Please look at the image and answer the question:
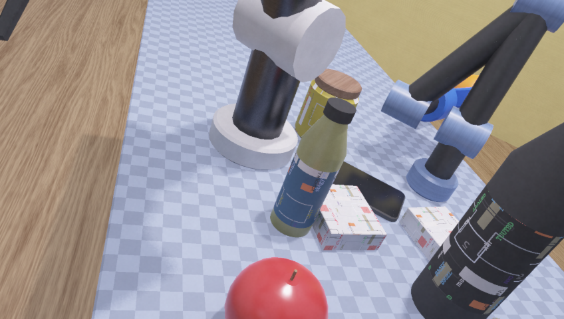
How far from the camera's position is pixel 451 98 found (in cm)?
69.1

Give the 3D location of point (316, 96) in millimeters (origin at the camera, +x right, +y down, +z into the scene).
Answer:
(52, -93, 620)

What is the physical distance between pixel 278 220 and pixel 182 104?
269mm

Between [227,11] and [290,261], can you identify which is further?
[227,11]

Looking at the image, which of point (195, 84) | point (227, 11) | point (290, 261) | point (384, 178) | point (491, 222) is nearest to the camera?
point (290, 261)

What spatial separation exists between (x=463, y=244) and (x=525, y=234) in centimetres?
5.7

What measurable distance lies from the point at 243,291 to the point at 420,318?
0.724 ft

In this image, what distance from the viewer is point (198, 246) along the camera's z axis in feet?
1.375

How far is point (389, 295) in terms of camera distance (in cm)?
44.7

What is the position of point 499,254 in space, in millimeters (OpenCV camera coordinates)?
(193, 85, 370)

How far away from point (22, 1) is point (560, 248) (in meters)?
2.546

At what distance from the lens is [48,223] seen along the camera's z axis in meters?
1.291

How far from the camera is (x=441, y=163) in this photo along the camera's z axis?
616 millimetres

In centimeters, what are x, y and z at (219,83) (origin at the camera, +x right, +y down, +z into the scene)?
(-11.0, -13.4, 73.6)

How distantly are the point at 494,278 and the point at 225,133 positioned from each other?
0.343 meters

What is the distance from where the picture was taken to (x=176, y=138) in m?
0.559

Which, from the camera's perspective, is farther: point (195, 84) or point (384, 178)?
point (195, 84)

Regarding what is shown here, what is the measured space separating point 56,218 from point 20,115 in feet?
1.962

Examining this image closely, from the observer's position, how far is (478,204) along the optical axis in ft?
1.277

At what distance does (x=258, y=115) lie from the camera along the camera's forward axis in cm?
53.7

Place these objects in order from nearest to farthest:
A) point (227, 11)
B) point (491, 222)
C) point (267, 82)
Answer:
point (491, 222)
point (267, 82)
point (227, 11)

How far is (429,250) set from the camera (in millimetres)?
514

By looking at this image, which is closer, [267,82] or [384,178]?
[267,82]
